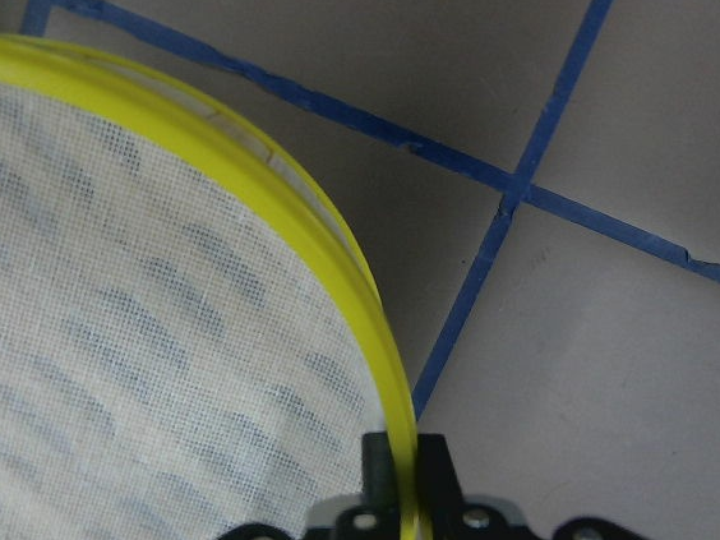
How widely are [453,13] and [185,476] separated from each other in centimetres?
22.4

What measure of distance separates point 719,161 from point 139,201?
0.942 feet

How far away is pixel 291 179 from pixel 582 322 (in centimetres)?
23.5

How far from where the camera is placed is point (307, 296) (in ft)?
0.511

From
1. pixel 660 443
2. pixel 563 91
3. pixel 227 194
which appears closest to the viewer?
pixel 227 194

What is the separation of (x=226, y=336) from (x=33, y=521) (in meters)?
0.083

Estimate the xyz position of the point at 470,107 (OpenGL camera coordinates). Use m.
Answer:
(0.053, 0.078, -0.284)

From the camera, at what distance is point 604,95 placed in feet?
0.946

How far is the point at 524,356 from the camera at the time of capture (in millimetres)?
324

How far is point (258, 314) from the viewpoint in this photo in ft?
0.526

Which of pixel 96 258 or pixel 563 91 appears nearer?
pixel 96 258

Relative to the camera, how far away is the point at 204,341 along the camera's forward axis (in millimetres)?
164

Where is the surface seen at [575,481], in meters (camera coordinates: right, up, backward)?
(0.125, -0.124, -0.349)

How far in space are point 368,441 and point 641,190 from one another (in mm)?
223

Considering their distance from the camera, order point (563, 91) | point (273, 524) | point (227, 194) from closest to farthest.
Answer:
1. point (227, 194)
2. point (273, 524)
3. point (563, 91)

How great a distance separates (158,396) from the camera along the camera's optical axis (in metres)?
0.167

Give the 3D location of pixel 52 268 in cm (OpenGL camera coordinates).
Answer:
(-8.0, 0.0, -15.4)

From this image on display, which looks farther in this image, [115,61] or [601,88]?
[601,88]

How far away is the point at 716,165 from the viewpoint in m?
0.303

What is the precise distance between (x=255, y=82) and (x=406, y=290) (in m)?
0.126

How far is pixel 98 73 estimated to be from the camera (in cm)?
11.7

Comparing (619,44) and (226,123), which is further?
(619,44)

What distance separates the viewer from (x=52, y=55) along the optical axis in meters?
0.116
